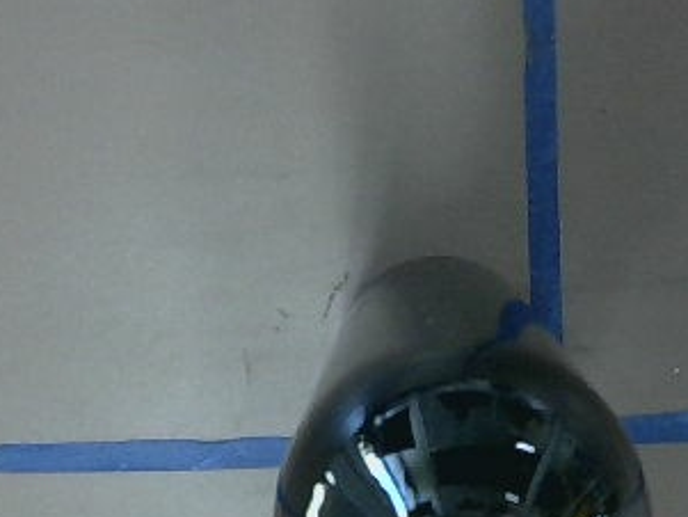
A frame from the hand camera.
camera-to-pixel column 227, row 488 distance (cm): 35.8
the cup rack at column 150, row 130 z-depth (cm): cup rack not visible
blue tape lines in view: yes
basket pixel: no basket in this image
